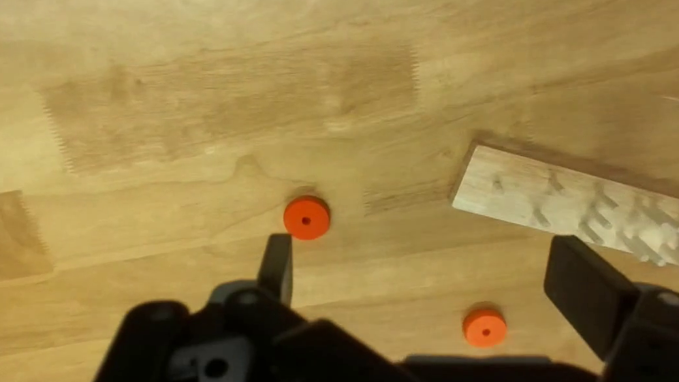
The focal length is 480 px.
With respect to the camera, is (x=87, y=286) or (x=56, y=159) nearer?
(x=56, y=159)

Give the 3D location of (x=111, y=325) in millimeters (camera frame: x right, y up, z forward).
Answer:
(-208, -122, 430)

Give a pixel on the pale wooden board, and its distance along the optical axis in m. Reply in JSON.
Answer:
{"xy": [496, 200], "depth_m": 0.378}

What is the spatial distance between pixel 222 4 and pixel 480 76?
188 millimetres

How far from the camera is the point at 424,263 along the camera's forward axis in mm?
410

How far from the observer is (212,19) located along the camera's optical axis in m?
0.329

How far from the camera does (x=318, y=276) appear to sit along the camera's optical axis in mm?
412

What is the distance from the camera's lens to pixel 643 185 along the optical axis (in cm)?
38.5

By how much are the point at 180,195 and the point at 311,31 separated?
0.164 m

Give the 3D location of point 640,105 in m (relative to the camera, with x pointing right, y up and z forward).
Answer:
(0.222, 0.063, 0.360)

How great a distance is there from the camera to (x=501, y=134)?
366 millimetres

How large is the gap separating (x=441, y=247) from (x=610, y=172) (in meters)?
0.143

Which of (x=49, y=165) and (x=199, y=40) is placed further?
(x=49, y=165)

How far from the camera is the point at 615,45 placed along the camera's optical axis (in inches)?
13.49

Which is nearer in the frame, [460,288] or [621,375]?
[621,375]

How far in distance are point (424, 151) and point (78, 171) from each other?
0.270 meters

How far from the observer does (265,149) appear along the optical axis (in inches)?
14.43

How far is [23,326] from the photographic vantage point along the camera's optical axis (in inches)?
16.94
